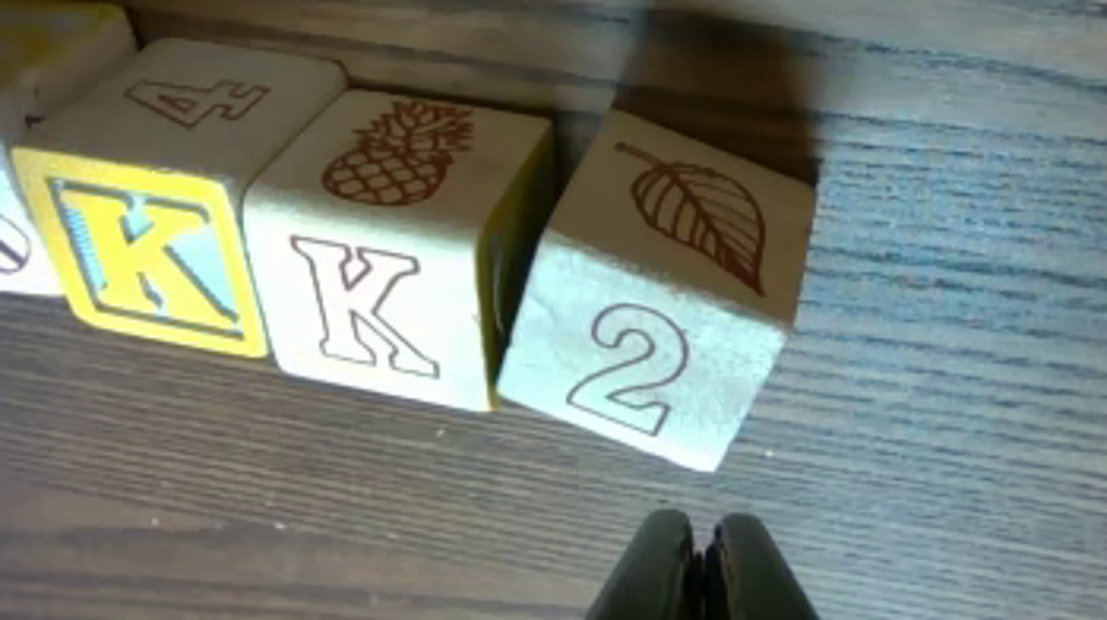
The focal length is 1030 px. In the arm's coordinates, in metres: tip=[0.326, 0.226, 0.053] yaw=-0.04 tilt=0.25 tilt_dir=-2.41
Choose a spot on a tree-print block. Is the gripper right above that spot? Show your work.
Tree-print block: at (665, 273)
Spot straight below the gripper: (741, 355)
Offset right in the image: about -0.009 m
Offset up in the image: about 0.011 m
Image right, in the arm's axes = (cos(yaw), sin(yaw)) = (cos(-0.04), sin(-0.04)) = (0.999, -0.040)
Image up, in the arm's axes = (-sin(yaw), cos(yaw)) = (0.040, 0.999)
Move = offset right * image right + offset up * image up = -0.009 * (0.999, -0.040) + 0.011 * (0.040, 0.999) = (-0.009, 0.011) m
Target = tip + move = (0.326, 0.226) + (-0.009, 0.011) = (0.317, 0.237) m
Length of the move = sqrt((-0.009)^2 + 0.011^2) = 0.014 m
Lined up (within 0.02 m)? 0.014 < 0.02, so yes
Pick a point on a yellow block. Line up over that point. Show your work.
Yellow block: at (140, 229)
Spot straight below the gripper: (741, 355)
Offset right in the image: about -0.076 m
Offset up in the image: about 0.007 m
Image right, in the arm's axes = (cos(yaw), sin(yaw)) = (cos(-0.04), sin(-0.04)) = (0.999, -0.040)
Image up, in the arm's axes = (-sin(yaw), cos(yaw)) = (0.040, 0.999)
Move = offset right * image right + offset up * image up = -0.076 * (0.999, -0.040) + 0.007 * (0.040, 0.999) = (-0.076, 0.010) m
Target = tip + move = (0.326, 0.226) + (-0.076, 0.010) = (0.250, 0.236) m
Length of the move = sqrt((-0.076)^2 + 0.010^2) = 0.077 m
Lined up before the move (within 0.02 m)? 0.077 >= 0.02, so no
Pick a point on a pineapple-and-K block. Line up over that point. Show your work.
Pineapple-and-K block: at (400, 200)
Spot straight below the gripper: (741, 355)
Offset right in the image: about -0.043 m
Offset up in the image: about 0.013 m
Image right, in the arm's axes = (cos(yaw), sin(yaw)) = (cos(-0.04), sin(-0.04)) = (0.999, -0.040)
Image up, in the arm's axes = (-sin(yaw), cos(yaw)) = (0.040, 0.999)
Move = offset right * image right + offset up * image up = -0.043 * (0.999, -0.040) + 0.013 * (0.040, 0.999) = (-0.042, 0.015) m
Target = tip + move = (0.326, 0.226) + (-0.042, 0.015) = (0.284, 0.241) m
Length of the move = sqrt((-0.042)^2 + 0.015^2) = 0.045 m
Lined up before the move (within 0.02 m)? 0.045 >= 0.02, so no
